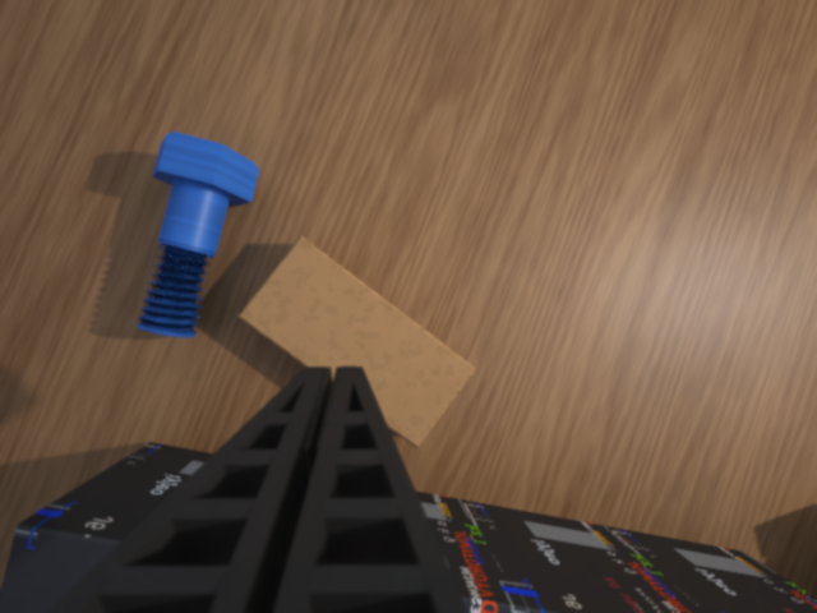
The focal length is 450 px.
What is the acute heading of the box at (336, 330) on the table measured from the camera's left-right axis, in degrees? Around 37 degrees
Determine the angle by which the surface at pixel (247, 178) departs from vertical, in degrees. Around 30 degrees
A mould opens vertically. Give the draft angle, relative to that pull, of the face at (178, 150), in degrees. Around 90 degrees
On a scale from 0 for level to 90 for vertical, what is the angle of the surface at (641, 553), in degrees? Around 90 degrees
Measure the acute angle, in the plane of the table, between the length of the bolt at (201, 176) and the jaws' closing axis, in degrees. Around 77 degrees
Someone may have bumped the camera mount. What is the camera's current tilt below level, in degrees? Around 84 degrees
